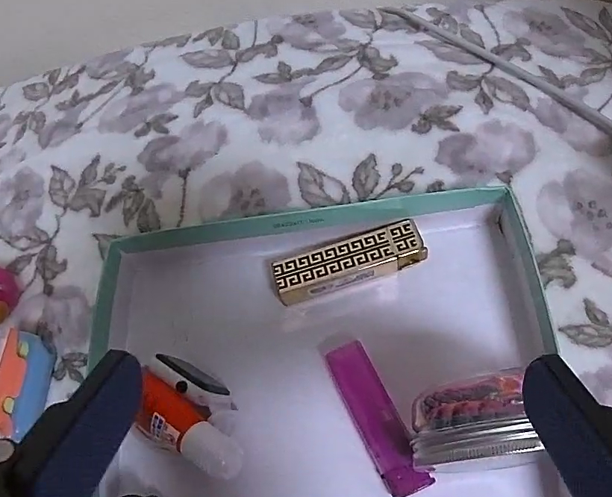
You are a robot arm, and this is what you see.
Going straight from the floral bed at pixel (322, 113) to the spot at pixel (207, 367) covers 187 mm.
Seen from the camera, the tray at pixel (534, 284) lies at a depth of 200 mm.
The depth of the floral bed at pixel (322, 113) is 312 mm.
